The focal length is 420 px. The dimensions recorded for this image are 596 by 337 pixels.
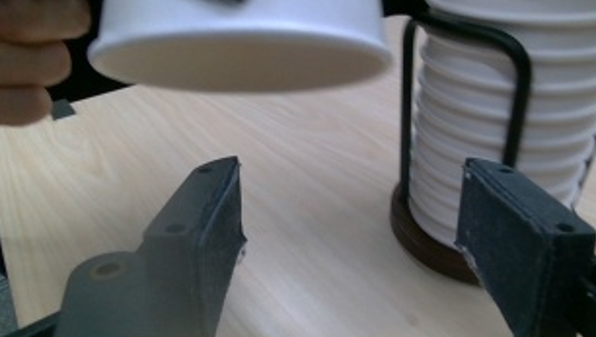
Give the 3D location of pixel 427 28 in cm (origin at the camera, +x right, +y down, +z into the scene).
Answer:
(5.8, -6.3, 18.6)

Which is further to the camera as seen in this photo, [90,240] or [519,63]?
[90,240]

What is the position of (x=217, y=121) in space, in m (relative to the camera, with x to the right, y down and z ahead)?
(-0.074, -0.043, 0.394)

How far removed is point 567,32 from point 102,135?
362 millimetres

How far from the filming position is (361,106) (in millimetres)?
405

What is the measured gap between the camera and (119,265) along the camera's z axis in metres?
0.067

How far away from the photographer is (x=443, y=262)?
0.219m

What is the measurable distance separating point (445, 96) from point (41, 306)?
228 millimetres

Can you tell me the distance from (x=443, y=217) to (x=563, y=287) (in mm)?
151

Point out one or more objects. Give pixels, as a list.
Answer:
- black wire holder [521, 94]

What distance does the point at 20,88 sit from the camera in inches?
5.84

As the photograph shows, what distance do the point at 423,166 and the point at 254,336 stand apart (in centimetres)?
11.9

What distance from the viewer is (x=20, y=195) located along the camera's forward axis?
1.027 ft

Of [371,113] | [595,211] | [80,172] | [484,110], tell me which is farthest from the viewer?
[371,113]

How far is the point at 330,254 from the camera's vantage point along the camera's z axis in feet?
0.796

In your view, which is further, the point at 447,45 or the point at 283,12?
the point at 447,45

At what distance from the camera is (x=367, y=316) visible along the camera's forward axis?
20.5 cm

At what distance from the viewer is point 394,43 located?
0.566 meters
